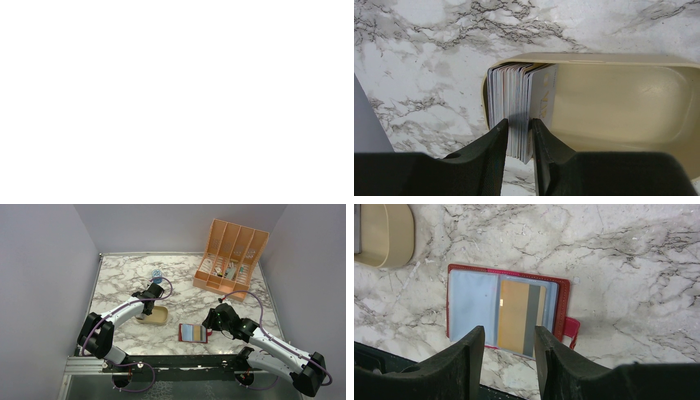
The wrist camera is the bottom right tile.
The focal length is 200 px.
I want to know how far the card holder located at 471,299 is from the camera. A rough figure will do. 25cm.
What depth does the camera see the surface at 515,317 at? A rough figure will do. 24cm.
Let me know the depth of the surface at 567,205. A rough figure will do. 20cm.
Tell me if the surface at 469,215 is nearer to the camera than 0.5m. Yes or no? Yes.
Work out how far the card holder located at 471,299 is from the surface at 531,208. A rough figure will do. 13cm.
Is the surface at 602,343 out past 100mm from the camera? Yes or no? Yes.
